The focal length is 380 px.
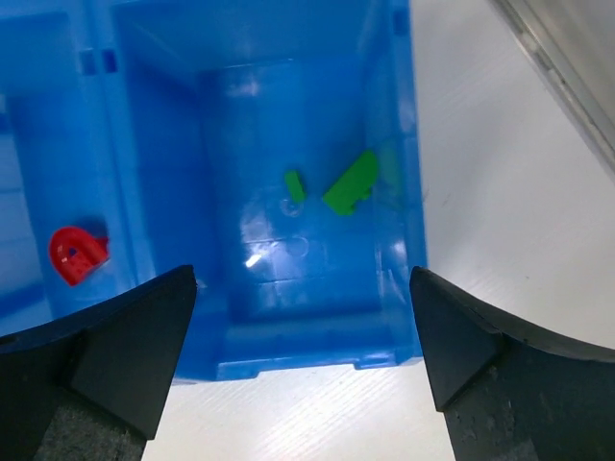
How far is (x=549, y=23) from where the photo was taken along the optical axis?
0.922ft

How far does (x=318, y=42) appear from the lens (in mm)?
251

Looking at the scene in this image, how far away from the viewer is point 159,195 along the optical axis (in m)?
0.208

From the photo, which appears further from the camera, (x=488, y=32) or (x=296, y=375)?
(x=296, y=375)

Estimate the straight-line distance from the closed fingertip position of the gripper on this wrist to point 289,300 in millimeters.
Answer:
165

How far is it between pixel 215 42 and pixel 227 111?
0.197ft

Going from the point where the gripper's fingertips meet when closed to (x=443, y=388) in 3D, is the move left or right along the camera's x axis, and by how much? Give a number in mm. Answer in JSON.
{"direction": "right", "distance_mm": 44}

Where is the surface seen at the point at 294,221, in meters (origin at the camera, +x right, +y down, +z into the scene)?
(-0.017, -0.005, 0.299)

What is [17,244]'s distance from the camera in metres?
0.290

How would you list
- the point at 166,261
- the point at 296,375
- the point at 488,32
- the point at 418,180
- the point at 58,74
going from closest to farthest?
the point at 418,180 < the point at 166,261 < the point at 58,74 < the point at 488,32 < the point at 296,375

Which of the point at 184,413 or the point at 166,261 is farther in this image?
the point at 184,413

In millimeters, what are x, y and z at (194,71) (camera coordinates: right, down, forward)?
(-90, -115, 276)

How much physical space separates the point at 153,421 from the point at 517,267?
28.6 centimetres

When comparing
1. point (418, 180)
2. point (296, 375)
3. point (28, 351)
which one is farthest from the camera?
point (296, 375)

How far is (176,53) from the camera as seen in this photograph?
24.0cm

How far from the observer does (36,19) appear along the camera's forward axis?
0.186 m

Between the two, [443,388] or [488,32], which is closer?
[443,388]

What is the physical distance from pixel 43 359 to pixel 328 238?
0.241 metres

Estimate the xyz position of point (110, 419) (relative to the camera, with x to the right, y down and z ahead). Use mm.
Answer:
(-49, 46, 89)

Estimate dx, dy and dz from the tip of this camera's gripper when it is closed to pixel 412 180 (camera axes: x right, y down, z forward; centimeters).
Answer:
(5.4, -4.3, 3.8)

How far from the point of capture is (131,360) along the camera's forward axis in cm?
9.9

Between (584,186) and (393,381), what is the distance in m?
0.220

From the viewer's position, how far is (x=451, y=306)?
105mm

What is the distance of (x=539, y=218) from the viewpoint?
29.7cm

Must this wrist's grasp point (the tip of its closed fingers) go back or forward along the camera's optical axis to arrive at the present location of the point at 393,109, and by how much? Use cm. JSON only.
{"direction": "forward", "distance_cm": 4.2}

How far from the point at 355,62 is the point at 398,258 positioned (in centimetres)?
15.6

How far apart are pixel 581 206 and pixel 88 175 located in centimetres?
39.3
